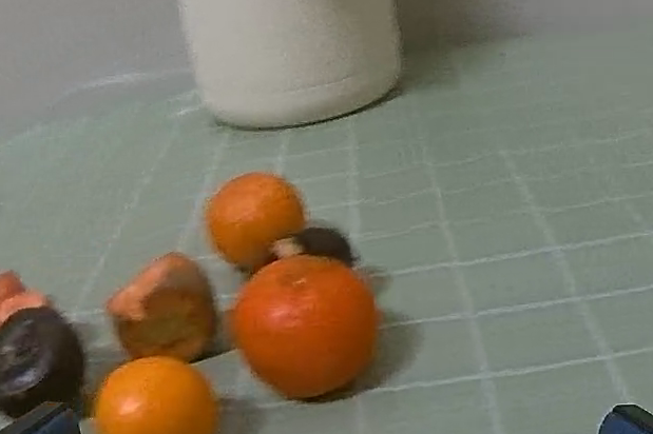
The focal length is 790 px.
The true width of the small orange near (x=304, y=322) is 1.6 inches.
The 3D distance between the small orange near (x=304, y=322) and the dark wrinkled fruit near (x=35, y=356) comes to 3.4 inches.
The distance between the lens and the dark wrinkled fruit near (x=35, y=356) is 8.9 inches.
